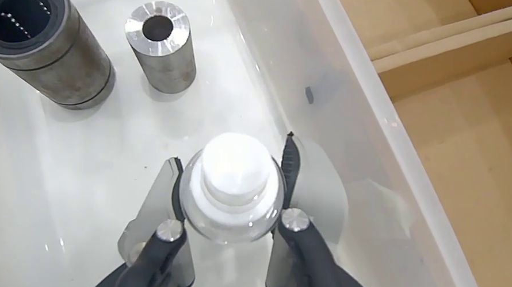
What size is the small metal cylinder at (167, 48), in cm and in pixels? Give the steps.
Real size ≈ 5.9 cm
Endpoints: (145, 4), (187, 87)
Size in pixels = sqrt((187 - 145)^2 + (87 - 4)^2) = 93 px
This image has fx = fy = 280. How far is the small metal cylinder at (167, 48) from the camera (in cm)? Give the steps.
Depth = focal length * real size / size in pixels = 280 * 5.9 / 93 = 17.8 cm
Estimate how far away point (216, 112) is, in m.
0.209
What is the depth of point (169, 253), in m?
0.081
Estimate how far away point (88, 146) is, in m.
0.199
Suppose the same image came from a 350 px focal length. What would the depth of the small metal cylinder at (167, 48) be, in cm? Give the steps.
Depth = focal length * real size / size in pixels = 350 * 5.9 / 93 = 22.2 cm
